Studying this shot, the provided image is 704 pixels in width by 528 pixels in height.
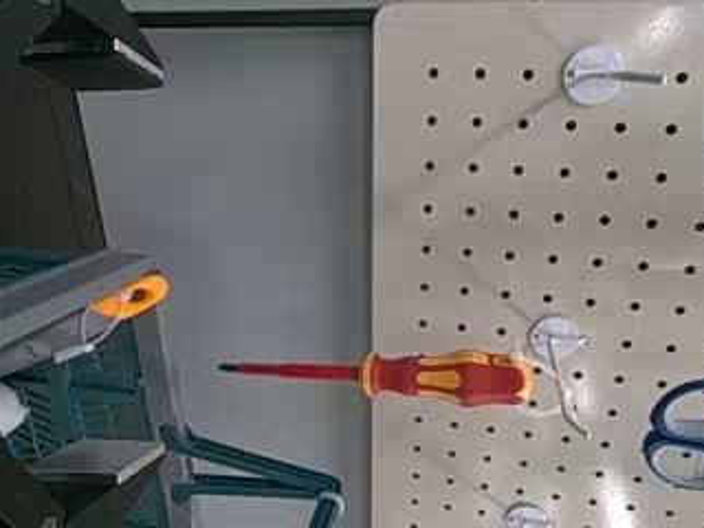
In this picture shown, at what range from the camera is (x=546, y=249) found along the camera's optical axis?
1.022 feet

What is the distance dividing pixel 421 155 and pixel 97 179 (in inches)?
11.56

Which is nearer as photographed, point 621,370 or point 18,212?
point 621,370

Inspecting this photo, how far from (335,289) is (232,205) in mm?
111

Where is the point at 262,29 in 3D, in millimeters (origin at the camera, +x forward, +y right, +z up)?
(352, -63, 169)

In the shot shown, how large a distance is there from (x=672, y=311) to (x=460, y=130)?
0.612 ft

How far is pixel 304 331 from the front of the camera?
1.410ft

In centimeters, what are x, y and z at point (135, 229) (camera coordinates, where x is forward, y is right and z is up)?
(44.6, -19.2, 3.1)

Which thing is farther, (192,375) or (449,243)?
(192,375)

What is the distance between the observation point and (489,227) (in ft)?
1.042

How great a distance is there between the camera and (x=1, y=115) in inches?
14.44

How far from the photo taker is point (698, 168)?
270 millimetres

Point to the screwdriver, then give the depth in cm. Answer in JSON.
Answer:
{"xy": [401, 375], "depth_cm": 29.7}

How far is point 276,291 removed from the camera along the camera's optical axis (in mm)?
424

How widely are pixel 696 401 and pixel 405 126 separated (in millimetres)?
282

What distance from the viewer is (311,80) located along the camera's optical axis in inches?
13.99

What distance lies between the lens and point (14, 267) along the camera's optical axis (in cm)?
29.2
